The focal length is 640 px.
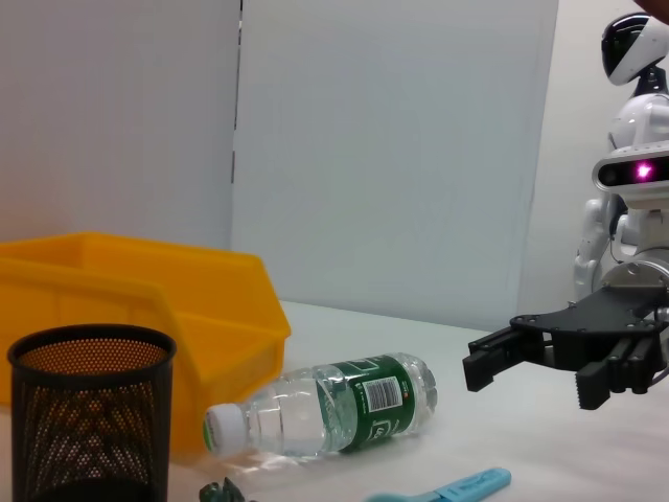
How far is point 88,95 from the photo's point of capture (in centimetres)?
59.9

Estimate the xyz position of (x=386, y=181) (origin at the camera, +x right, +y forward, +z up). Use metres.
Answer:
(0.077, 0.836, 0.095)

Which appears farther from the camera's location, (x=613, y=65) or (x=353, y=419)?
(x=613, y=65)

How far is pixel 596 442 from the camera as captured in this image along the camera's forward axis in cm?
51.1

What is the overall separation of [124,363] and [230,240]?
54.2cm

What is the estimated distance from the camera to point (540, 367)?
681mm

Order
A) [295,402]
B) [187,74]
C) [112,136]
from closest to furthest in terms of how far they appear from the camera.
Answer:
1. [295,402]
2. [112,136]
3. [187,74]

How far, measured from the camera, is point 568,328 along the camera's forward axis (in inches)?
15.55

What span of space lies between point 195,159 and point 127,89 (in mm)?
159

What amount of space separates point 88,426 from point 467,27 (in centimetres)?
66.1

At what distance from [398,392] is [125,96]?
0.412m

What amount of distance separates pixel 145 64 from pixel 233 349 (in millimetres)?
329

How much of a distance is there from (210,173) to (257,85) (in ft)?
0.454

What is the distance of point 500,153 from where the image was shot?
31.21 inches

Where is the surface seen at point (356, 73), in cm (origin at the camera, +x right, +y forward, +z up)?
(3.8, 82.7, 23.3)

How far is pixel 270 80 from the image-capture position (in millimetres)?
860

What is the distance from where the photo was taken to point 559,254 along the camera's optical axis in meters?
2.449

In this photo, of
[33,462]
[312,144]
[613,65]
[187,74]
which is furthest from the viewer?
[613,65]

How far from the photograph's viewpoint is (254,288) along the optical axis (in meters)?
0.545

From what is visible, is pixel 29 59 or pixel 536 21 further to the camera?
pixel 536 21

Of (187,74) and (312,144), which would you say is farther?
(312,144)

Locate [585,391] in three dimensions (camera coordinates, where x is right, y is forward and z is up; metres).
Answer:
(0.143, 0.355, -0.076)

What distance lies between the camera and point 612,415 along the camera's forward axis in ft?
1.864
